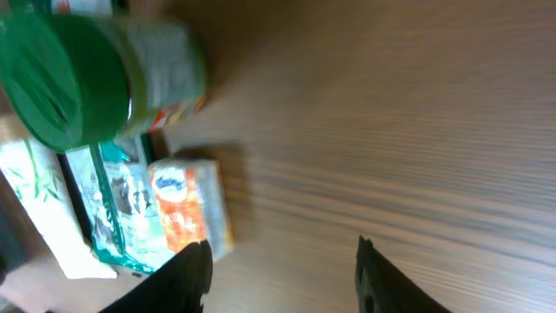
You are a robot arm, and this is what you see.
Query: Suppose the wrist-camera picture is spun 180 degrees. Of the ribbed green lid at (62, 75) or the green packet at (109, 165), which ends up closer to the image's top?
Result: The green packet.
Query: Comparing closeness to the camera, which of these claims is accurate: the green packet at (109, 165) is nearer or the ribbed green lid at (62, 75) is nearer?
Result: The ribbed green lid is nearer.
Query: Would the ribbed green lid at (62, 75) need a longer hook than the green packet at (109, 165) to pull it in to the camera?
Result: No.
Query: To set a sponge in the same half of the image as the green packet at (109, 165), should the robot put it in the left or right half?
Result: Left.
